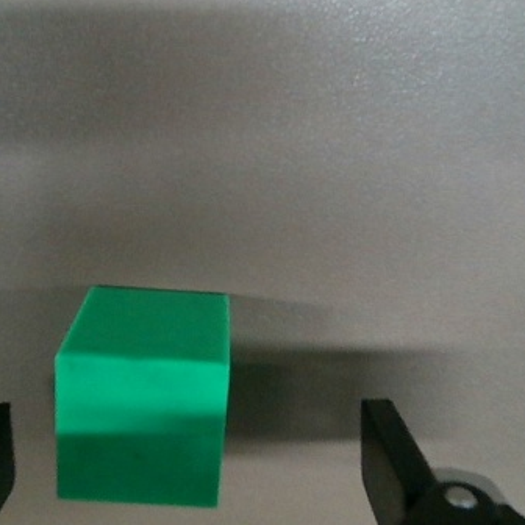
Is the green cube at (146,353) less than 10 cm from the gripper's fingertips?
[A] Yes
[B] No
[A]
